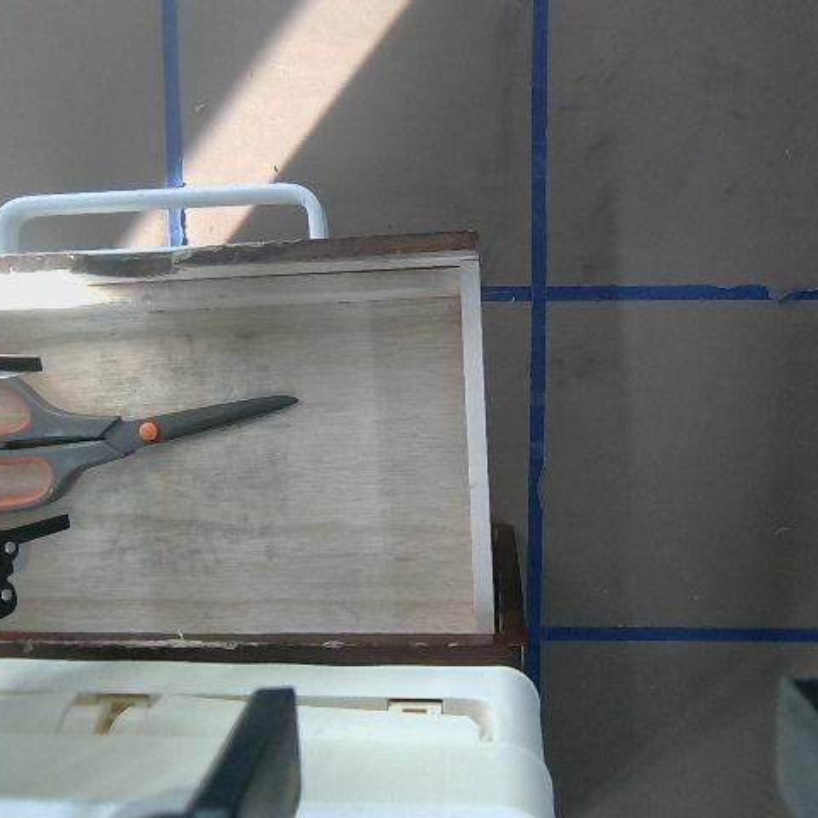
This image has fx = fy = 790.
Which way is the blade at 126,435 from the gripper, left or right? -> Left
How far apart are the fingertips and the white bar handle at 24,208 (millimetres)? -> Approximately 363 millimetres
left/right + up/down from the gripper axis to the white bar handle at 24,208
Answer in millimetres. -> Left: 236 millimetres / up: 133 millimetres
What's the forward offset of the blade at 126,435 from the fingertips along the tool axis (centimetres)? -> Approximately 26.2 centimetres
